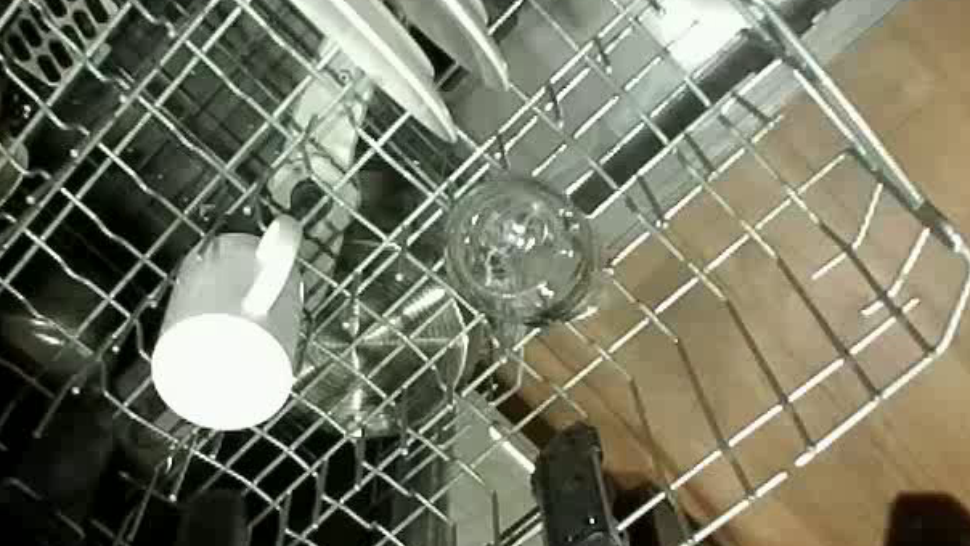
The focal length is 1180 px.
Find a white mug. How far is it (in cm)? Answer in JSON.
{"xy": [233, 310], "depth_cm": 66.3}
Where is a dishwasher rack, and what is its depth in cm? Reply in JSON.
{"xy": [61, 106], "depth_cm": 76.5}
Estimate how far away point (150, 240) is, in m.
0.816
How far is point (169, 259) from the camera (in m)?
0.807
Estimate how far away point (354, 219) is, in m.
0.779
